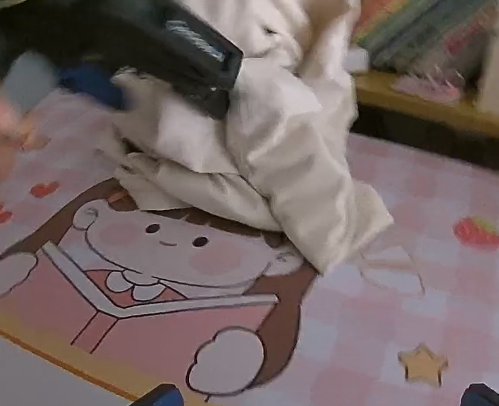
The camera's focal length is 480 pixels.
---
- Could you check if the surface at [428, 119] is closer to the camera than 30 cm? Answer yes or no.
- no
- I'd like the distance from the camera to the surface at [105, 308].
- 25.4 cm
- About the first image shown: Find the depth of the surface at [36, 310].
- 25.2 cm
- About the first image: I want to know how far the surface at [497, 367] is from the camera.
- 21.9 cm
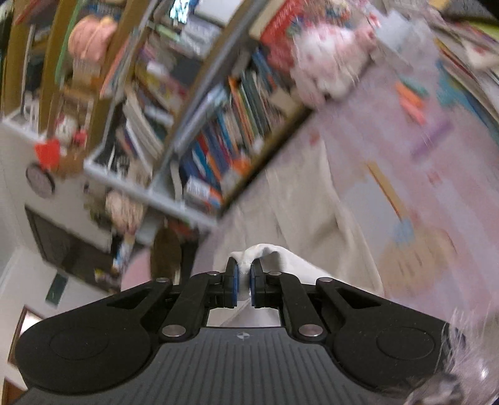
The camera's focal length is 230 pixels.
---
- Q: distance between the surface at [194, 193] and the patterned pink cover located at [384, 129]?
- 69.8 cm
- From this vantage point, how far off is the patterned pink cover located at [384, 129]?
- 32.9 cm
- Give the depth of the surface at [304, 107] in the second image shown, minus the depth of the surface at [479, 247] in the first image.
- 30.5 cm
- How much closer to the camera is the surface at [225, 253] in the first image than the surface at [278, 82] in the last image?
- 32.5 cm
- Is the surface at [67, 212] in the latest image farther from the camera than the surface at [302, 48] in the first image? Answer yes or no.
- yes
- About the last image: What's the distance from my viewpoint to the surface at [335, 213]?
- 37.0 cm
